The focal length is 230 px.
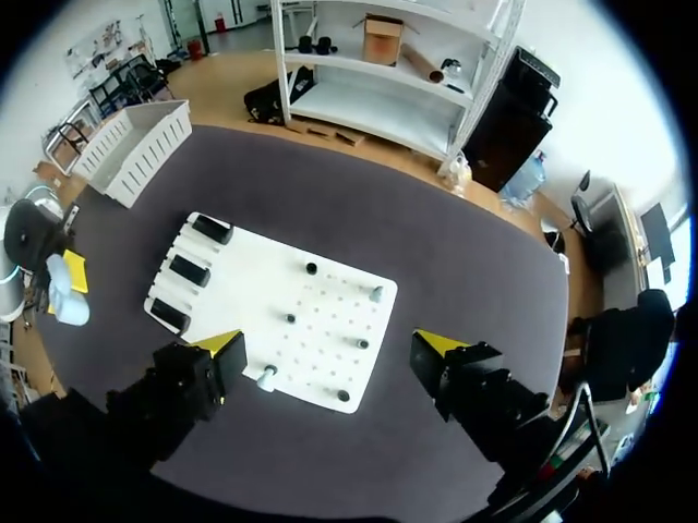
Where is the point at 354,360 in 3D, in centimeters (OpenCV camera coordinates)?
(2.1, 11.2, 22.6)

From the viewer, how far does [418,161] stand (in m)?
1.352

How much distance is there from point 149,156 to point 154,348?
1.084 ft

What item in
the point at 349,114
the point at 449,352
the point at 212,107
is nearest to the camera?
the point at 449,352

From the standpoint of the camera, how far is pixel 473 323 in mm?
251

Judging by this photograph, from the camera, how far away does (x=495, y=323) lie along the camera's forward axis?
251mm

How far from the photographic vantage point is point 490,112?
933 mm

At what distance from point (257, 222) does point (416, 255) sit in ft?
0.685

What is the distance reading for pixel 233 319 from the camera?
0.234m

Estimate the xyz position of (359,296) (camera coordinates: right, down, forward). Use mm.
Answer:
(26, 47, 252)

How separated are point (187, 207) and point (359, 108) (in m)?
1.440

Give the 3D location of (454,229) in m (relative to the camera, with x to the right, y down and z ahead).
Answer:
(0.171, -0.036, 0.301)

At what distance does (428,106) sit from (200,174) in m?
1.680

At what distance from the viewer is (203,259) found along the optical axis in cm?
25.8

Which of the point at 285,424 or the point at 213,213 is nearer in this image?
the point at 285,424

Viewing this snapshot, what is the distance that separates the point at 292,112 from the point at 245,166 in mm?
1318

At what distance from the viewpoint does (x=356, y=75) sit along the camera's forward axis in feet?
4.435

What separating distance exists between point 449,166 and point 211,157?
1330mm

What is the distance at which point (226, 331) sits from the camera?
8.95 inches

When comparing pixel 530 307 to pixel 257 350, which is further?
pixel 530 307

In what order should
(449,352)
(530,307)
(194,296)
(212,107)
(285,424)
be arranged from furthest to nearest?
(212,107) → (530,307) → (194,296) → (285,424) → (449,352)

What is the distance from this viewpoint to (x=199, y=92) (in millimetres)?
1703
